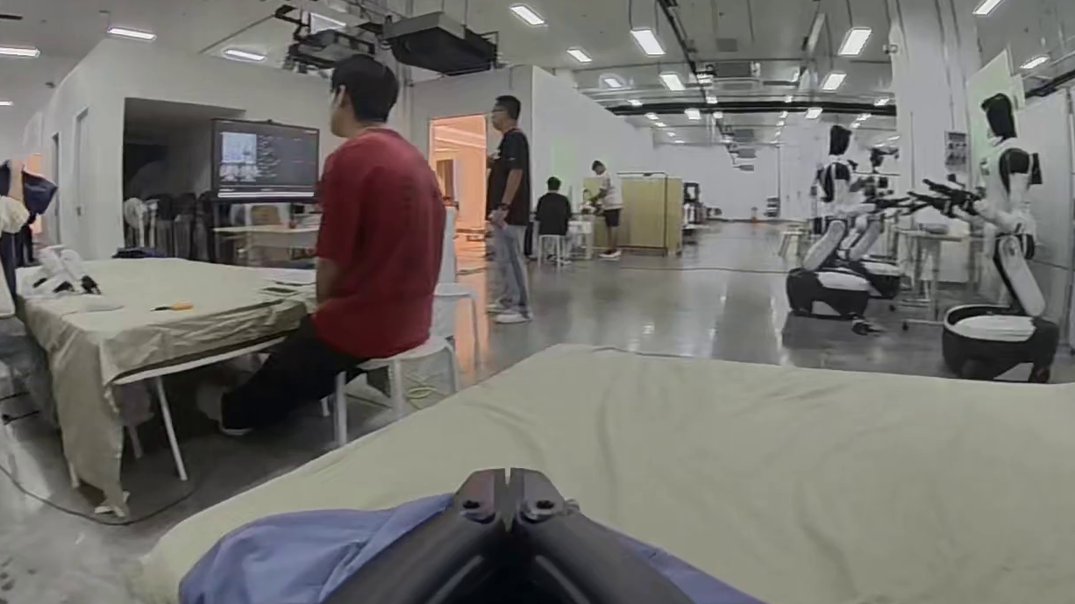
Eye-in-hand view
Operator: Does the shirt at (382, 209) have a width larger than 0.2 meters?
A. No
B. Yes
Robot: B.
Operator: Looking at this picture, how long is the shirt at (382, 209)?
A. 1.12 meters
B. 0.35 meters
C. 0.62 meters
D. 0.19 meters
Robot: C.
